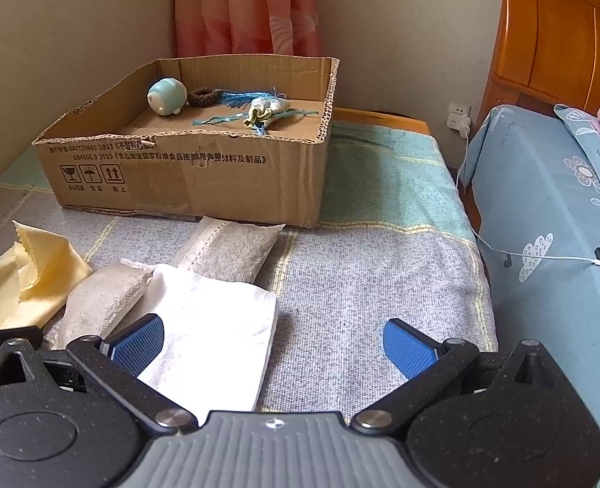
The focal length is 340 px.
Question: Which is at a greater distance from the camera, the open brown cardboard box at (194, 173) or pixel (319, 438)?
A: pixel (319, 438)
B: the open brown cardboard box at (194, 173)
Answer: B

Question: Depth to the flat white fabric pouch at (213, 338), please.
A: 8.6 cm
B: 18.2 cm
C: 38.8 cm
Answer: B

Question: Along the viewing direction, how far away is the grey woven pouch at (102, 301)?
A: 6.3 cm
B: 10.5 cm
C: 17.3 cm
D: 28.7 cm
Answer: C

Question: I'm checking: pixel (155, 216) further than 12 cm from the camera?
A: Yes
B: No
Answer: A

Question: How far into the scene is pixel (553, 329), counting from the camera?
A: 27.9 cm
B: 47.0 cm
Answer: B

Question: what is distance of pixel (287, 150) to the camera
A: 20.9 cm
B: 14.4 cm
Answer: A

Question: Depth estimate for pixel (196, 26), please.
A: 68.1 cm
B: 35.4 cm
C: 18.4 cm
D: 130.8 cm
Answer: A

